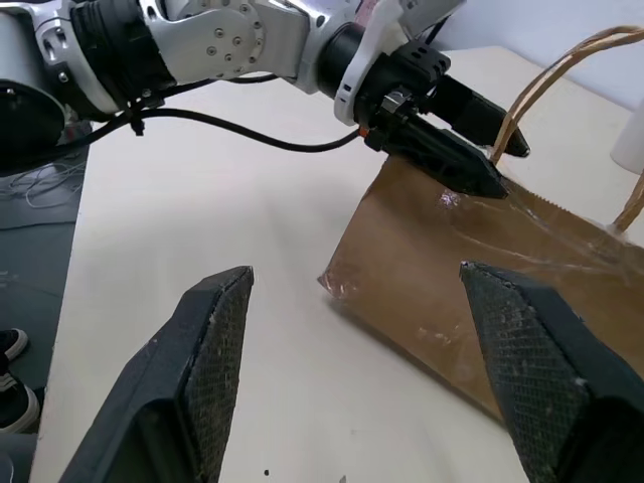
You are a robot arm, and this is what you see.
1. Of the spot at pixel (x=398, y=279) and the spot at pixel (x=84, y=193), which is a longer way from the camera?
The spot at pixel (x=84, y=193) is deeper.
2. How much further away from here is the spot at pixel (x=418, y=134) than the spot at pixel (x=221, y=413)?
by 14.9 cm
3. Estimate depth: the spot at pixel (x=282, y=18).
It's 22.9 cm away.
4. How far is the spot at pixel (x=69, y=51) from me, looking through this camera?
It's 21.5 cm away.
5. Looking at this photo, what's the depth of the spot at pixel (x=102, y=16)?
Around 21.2 cm.
